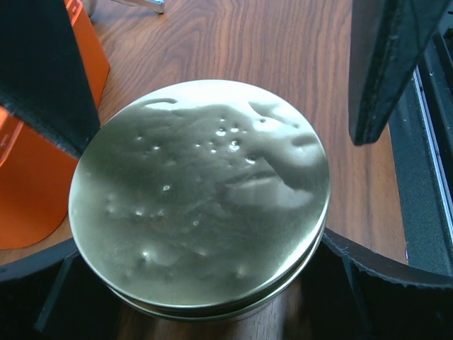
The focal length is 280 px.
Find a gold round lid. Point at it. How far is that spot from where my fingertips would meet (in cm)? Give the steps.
Where the fingertips would meet: pixel (215, 218), depth ≈ 14.8 cm
Gold round lid: pixel (200, 188), depth ≈ 8.2 cm
Forward = object depth - fingertip depth = 8.2 - 14.8 = -6.6 cm
Right of the fingertips ≈ -0.1 cm
Down from the fingertips ≈ -2.0 cm
Total distance = √(forward² + right² + down²) = √((-6.6)² + (-0.1)² + (-2.0)²) = 6.9 cm
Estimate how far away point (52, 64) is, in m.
0.085
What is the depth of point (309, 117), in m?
0.200
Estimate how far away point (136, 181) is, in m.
0.085
